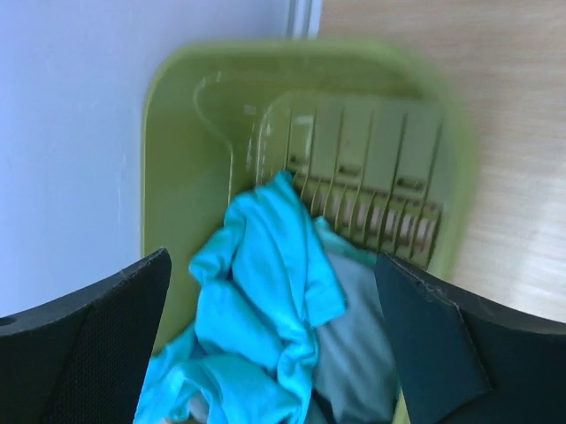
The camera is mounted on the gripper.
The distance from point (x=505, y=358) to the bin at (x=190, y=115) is 31 centimeters.
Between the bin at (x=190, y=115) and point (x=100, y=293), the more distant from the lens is the bin at (x=190, y=115).
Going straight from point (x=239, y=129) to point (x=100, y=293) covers 30 centimeters.
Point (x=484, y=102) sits 29 centimeters from the camera.
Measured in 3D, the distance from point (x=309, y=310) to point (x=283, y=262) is 5 centimeters.
